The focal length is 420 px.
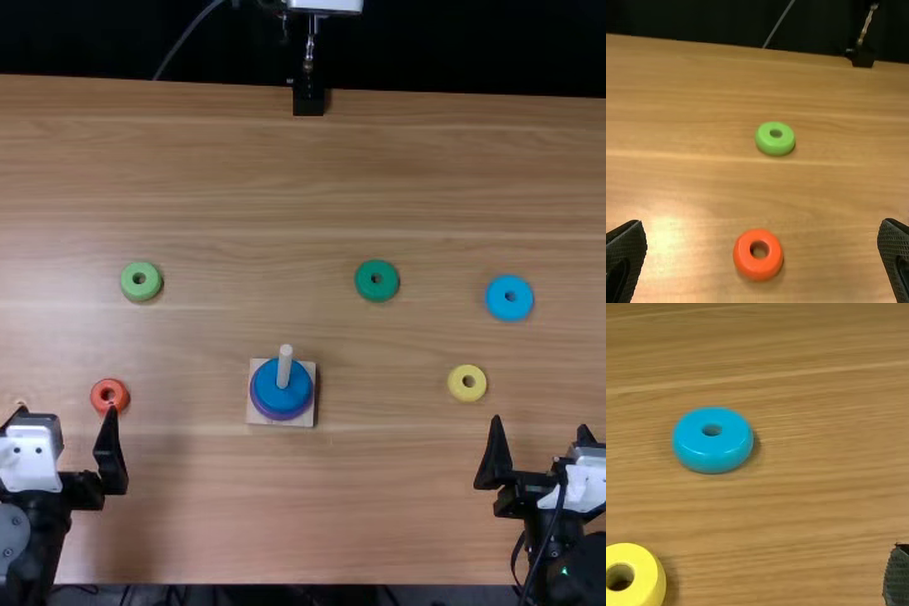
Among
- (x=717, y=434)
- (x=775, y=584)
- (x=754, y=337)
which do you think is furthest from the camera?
(x=754, y=337)

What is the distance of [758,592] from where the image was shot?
0.25 meters

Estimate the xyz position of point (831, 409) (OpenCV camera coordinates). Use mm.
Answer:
(63, -41, 385)

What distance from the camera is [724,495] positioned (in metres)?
0.30

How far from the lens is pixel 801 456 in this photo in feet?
1.11

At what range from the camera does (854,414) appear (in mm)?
381

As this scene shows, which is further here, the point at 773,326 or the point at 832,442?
the point at 773,326

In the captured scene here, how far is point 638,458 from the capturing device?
0.33 meters

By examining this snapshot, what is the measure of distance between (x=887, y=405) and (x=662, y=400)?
0.20 meters

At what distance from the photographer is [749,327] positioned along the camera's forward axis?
503 mm

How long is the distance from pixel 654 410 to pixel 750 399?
0.294ft

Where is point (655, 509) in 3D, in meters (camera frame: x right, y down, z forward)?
(-0.071, 0.039, 0.290)

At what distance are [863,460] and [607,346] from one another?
0.31 metres

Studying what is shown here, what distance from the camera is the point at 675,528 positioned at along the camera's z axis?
0.28m

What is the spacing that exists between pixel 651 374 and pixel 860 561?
267mm

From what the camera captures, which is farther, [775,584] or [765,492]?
[765,492]

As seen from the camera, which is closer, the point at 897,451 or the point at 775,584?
the point at 775,584

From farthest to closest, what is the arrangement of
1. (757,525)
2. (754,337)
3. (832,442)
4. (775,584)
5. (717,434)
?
(754,337) > (832,442) > (717,434) > (757,525) > (775,584)

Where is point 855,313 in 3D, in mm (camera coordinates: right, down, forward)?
(119, -175, 535)

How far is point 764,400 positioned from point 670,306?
0.812 feet

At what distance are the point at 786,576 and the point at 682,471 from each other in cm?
10.9

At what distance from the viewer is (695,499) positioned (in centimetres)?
30.0

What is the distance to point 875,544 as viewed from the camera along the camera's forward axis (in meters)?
0.28
